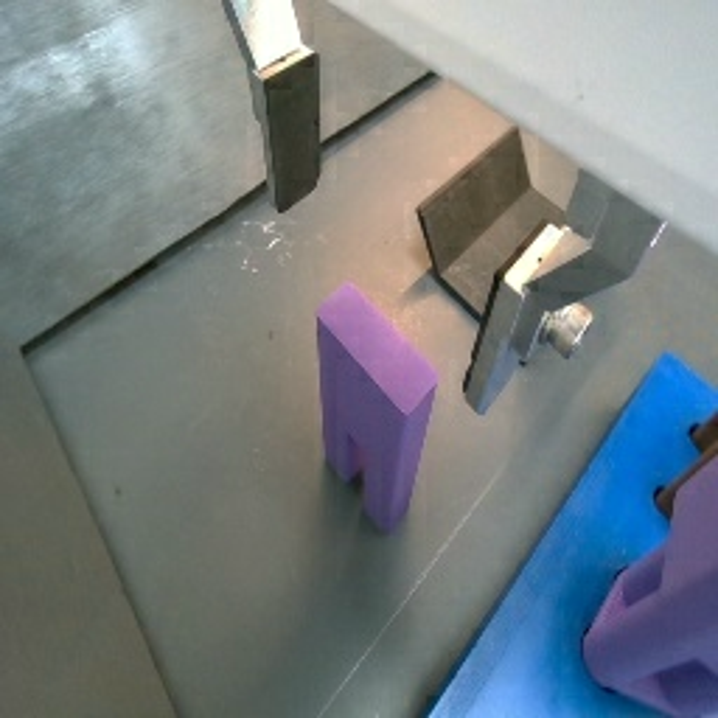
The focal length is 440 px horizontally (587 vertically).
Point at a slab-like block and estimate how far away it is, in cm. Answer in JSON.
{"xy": [377, 394], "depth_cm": 17.3}
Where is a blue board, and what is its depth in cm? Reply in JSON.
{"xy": [525, 663], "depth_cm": 17.2}
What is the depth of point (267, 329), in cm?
30.6
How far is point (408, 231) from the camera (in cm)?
35.3
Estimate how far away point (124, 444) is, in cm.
26.5
